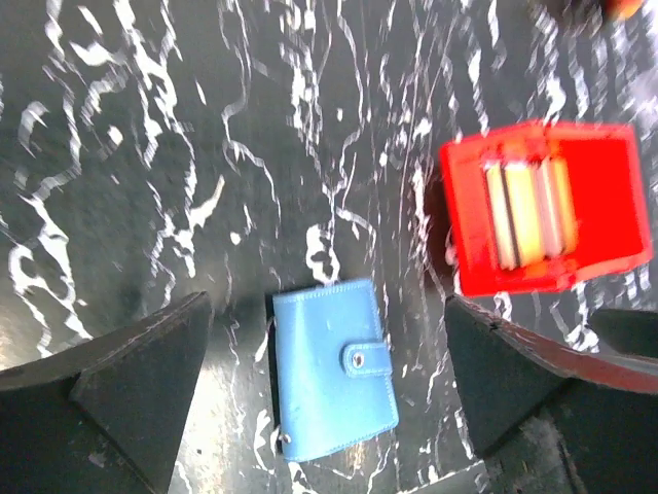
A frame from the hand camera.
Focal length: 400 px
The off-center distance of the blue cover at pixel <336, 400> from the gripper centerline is 0.006m right.
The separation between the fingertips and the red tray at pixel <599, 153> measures 0.350m.
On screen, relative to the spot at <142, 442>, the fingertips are higher.
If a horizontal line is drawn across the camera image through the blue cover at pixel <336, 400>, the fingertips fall above it.
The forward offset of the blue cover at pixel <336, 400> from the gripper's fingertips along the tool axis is 0.011m.
